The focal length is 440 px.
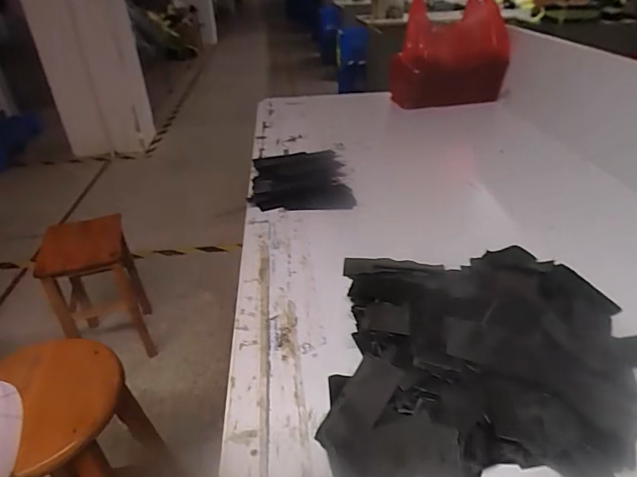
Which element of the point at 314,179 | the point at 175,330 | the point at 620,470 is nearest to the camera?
the point at 620,470

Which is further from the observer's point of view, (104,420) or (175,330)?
(175,330)

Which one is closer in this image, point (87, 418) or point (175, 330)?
point (87, 418)

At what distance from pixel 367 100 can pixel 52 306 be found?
53.88 inches

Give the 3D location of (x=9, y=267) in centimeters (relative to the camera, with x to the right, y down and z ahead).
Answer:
(-156.3, 14.5, 222.8)

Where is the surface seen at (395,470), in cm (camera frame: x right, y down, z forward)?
(8.0, 24.1, 45.7)

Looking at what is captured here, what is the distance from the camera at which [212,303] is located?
6.838ft

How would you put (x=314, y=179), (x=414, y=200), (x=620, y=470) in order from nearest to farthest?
(x=620, y=470), (x=314, y=179), (x=414, y=200)

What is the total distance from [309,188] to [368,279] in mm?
363

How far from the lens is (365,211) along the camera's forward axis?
1.325 meters

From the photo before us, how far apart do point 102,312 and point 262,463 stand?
1.432 m

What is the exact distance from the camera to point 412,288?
24.43 inches

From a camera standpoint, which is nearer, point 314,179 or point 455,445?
point 455,445

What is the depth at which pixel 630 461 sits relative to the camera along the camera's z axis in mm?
445

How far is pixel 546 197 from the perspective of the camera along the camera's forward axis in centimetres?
110.3

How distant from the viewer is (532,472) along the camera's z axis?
45.7 centimetres

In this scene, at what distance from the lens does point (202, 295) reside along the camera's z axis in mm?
2160

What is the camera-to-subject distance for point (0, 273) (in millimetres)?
2208

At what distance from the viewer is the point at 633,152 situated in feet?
3.306

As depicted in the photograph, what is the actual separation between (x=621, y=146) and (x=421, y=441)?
3.044ft

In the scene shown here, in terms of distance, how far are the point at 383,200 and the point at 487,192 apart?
0.315 m

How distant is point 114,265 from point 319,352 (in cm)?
105.5

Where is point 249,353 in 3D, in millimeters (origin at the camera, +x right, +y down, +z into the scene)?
(-97, 161, 615)
